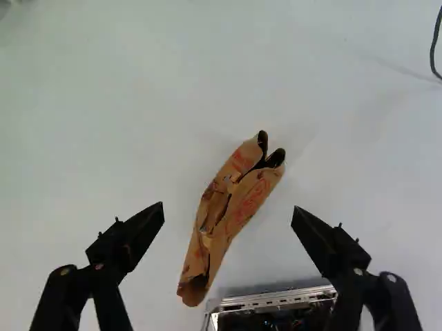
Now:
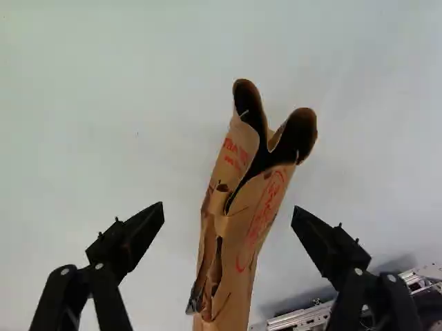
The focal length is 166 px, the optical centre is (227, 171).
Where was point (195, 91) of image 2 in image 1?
[225, 110]
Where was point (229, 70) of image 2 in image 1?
[253, 105]
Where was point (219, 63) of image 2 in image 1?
[247, 98]
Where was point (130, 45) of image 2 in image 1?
[190, 63]
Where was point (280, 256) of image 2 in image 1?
[247, 249]
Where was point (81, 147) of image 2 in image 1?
[122, 119]
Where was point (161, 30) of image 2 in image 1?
[215, 62]
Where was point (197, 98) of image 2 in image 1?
[225, 115]
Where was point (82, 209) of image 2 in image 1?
[102, 167]
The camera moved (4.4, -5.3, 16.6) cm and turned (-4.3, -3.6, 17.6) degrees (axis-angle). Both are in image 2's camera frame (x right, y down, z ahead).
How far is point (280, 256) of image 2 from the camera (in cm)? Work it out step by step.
In image 1: (247, 249)
Lens distortion: small
With the camera's turn undone = (247, 249) rotated by (4.3, 3.6, -17.6) degrees = (277, 224)
Shift in y = 224 - 256 = -32 px
Pixels from centre = 224 - 171 = 53 px
Depth = (focal length * move down - pixels from centre * move ahead) / shift = (166 * (-5.3) - 53 * 16.6) / (-32) = (-879.8 - 879.8) / (-32) = -1759.6 / (-32) = 55.0 cm
